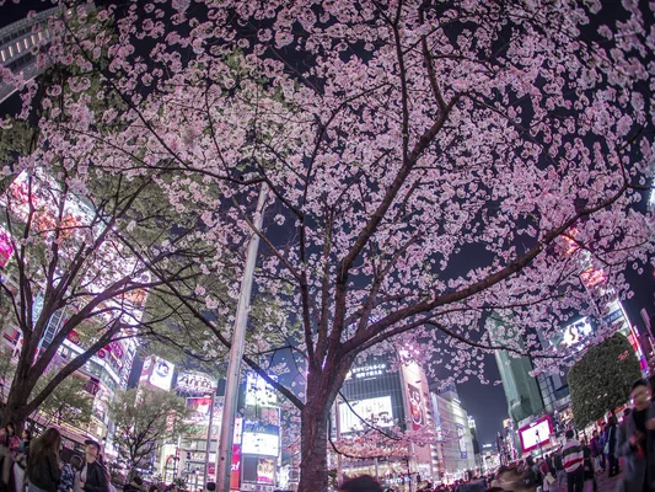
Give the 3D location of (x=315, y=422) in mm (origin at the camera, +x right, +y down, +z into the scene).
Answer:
(-185, 2588, 5763)

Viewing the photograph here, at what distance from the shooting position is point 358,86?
27.2 ft

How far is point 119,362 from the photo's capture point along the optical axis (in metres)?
65.0

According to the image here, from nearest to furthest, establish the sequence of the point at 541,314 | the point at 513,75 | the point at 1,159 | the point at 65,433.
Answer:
the point at 513,75, the point at 1,159, the point at 541,314, the point at 65,433

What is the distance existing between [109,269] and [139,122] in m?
3.97

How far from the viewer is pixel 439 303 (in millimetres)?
5744

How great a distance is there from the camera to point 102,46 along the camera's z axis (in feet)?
29.1

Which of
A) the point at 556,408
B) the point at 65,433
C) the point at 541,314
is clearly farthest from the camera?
the point at 556,408

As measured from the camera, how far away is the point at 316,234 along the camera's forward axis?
1030cm

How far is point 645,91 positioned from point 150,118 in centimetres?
855

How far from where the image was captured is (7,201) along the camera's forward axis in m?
9.02

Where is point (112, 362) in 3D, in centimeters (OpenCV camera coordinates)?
(-3386, 1827, 6097)

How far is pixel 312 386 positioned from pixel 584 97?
24.4ft

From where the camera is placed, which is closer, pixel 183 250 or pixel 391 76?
pixel 391 76

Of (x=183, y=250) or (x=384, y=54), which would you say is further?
(x=183, y=250)

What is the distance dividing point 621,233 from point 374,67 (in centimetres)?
695

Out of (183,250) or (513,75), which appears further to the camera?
(183,250)

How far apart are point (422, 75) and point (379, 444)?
5289cm

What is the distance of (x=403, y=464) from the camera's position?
195 ft

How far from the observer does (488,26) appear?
20.6 feet

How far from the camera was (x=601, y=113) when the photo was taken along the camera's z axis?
7.47m

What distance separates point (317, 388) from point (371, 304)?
1.92 metres

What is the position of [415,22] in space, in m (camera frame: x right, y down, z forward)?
(1.56, -3.94, 6.99)
